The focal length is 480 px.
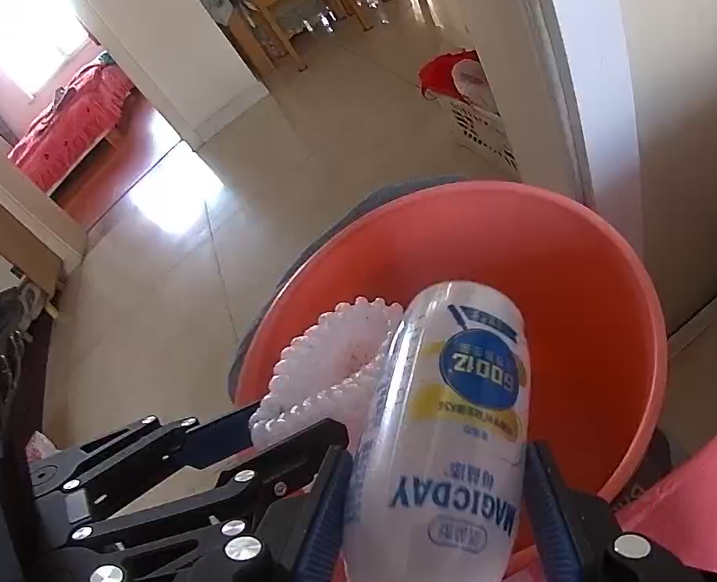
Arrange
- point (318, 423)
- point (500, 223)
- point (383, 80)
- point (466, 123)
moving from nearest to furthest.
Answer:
point (318, 423)
point (500, 223)
point (466, 123)
point (383, 80)

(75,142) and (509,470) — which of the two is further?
(75,142)

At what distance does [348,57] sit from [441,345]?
2.022m

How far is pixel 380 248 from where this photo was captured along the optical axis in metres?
0.295

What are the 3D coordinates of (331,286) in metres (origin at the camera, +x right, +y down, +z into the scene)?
(-0.017, -0.003, 0.294)

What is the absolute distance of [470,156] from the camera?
1119 mm

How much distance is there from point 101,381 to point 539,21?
158.9 cm

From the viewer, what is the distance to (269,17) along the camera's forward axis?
1859 millimetres

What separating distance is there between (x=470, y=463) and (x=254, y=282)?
3.904 feet

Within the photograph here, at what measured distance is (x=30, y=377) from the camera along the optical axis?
1641 mm

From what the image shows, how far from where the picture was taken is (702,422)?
0.515 meters

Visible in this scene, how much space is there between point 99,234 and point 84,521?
243.7 cm

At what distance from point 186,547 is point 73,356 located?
6.156 ft

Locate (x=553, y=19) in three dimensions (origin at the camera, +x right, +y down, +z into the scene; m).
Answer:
(0.098, -0.152, 0.215)

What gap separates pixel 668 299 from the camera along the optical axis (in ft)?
1.716

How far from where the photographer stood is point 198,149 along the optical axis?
2080 millimetres

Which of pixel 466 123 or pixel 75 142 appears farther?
pixel 75 142

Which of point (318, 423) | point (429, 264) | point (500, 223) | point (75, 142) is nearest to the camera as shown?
point (318, 423)

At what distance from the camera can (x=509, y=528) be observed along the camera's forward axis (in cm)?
9.6

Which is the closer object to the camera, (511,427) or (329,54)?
(511,427)

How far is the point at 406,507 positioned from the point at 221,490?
0.236ft

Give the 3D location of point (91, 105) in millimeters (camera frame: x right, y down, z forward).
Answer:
(-2054, -1404, 3017)

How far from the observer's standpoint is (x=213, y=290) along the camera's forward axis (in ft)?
4.379
